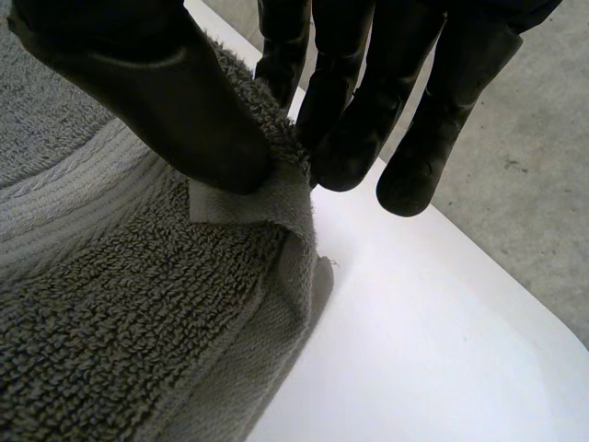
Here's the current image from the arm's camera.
Operator: How much distance lies between the table at column 414, row 350 and the spot at pixel column 548, row 53, point to point (inches)?
Robot: 16
Operator: Now determine: the spot at pixel column 462, row 403 or the spot at pixel column 353, row 221, which is farther from the camera?
Robot: spot at pixel column 353, row 221
Operator: Which one is closer up, the spot at pixel column 553, row 319 or the spot at pixel column 548, row 385?
Robot: spot at pixel column 548, row 385
